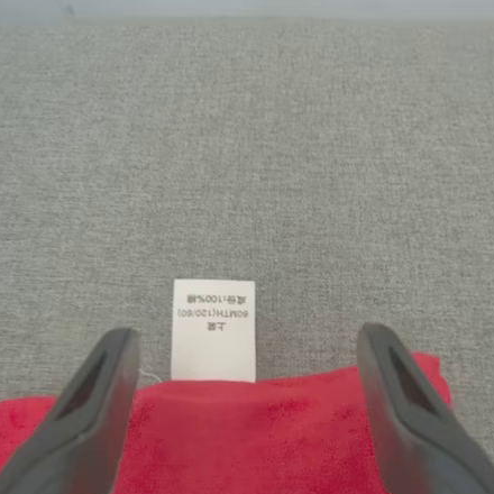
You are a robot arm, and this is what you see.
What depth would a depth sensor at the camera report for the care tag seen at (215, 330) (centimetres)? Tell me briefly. Maybe 17.5 cm.
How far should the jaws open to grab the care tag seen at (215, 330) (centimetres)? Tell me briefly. About 2.7 cm across.
